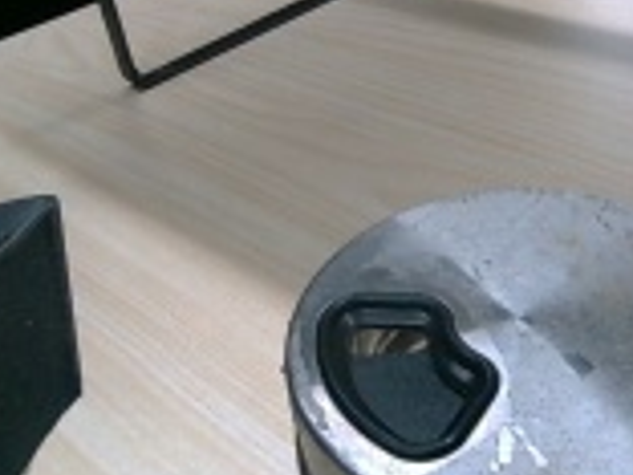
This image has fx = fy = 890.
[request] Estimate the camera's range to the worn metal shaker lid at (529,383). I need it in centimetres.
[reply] Roughly 9.4 centimeters.
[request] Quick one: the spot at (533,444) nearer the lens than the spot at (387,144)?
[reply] Yes.
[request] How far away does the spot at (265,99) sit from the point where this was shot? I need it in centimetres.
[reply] Roughly 39.7 centimeters.
